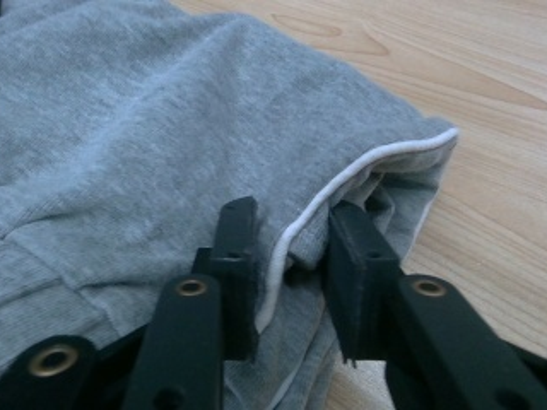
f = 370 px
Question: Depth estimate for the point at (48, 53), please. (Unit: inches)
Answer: Maybe 5.1 inches.

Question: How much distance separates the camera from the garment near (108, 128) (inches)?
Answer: Approximately 4.5 inches.

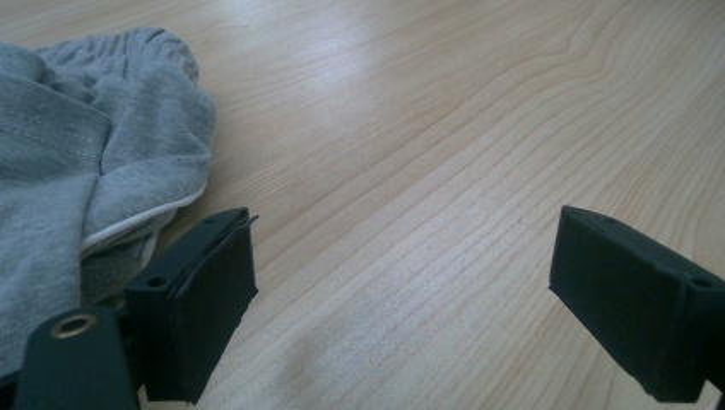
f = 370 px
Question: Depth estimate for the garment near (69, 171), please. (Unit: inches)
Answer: Maybe 5.0 inches.

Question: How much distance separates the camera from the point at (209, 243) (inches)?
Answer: Approximately 3.1 inches.

